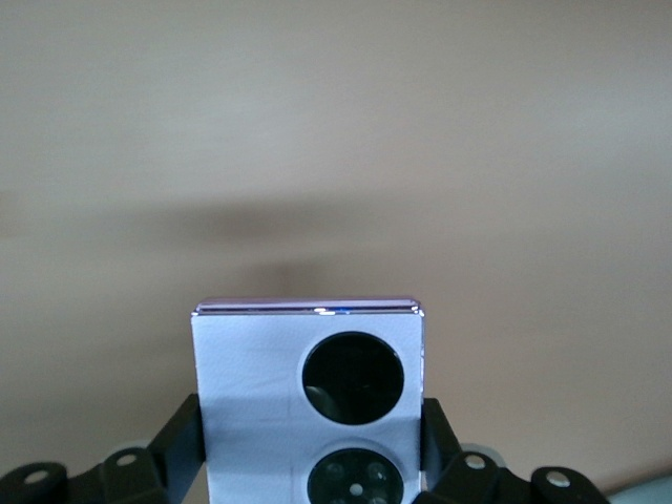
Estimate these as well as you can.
Depth estimate for the lavender-white phone at pixel (310, 405), please. Give it in cm. Just the number.
13.0
Depth estimate for pixel (655, 413), please. Give it in cm. Just the number.
42.2
Depth estimate for pixel (330, 188), please. Give it in cm. Just the number.
29.8
